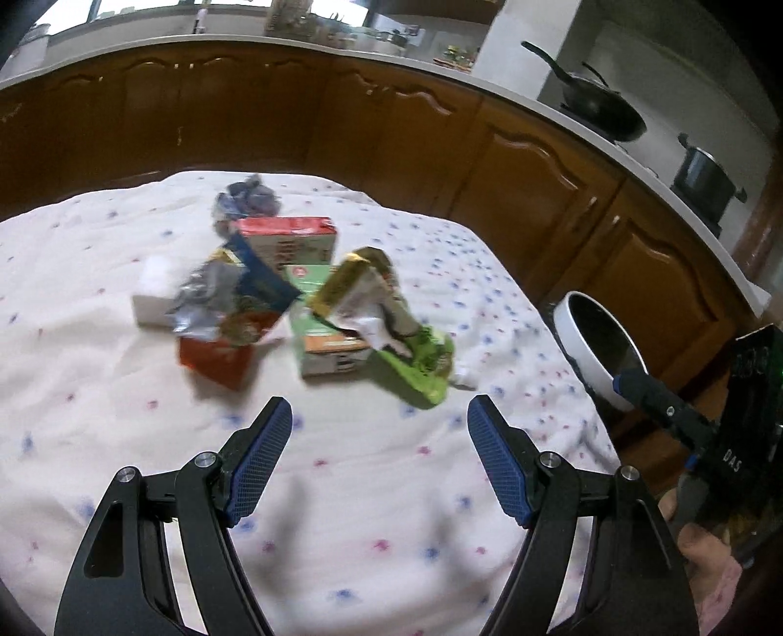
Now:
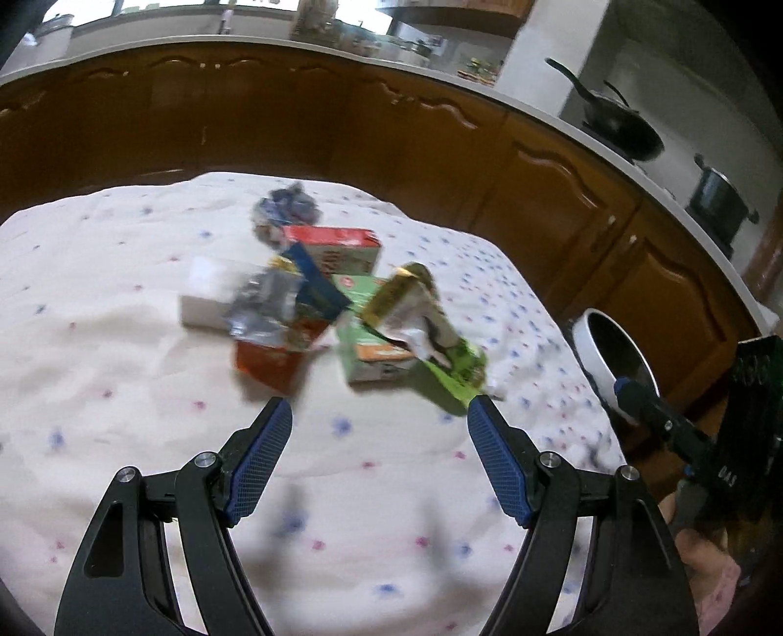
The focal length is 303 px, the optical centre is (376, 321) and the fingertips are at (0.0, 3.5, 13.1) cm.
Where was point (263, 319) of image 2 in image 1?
[210, 314]
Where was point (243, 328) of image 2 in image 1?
[188, 324]
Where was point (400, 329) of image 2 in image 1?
[352, 317]
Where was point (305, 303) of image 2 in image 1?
[248, 294]
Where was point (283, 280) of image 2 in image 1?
[227, 272]
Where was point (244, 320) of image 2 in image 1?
[190, 316]
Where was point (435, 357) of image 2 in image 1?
[393, 346]
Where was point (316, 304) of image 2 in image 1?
[263, 296]
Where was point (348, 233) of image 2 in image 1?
[303, 222]
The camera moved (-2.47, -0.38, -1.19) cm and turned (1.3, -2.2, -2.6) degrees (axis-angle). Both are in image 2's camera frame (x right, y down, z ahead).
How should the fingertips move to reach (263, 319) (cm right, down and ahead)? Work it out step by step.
Same point in image 1: (210, 314)
Lens distortion: too large to triangulate
Depth ≈ 16.2 cm
Right of the camera ≈ -6.4 cm
Down from the camera ≈ -0.1 cm
From the fingertips = (right, down, depth) − fingertips = (-6.4, -0.1, 16.2) − (0.0, 3.5, 13.1) = (-6.4, -3.6, 3.1) cm
Would closing now pinch that exact spot? no
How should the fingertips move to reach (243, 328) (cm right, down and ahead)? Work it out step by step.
Same point in image 1: (188, 324)
Lens distortion: too large to triangulate
Depth ≈ 15.9 cm
Right of the camera ≈ -7.5 cm
Down from the camera ≈ 0.4 cm
From the fingertips = (right, down, depth) − fingertips = (-7.5, 0.4, 15.9) − (0.0, 3.5, 13.1) = (-7.5, -3.1, 2.8) cm
Would closing now pinch that exact spot? no
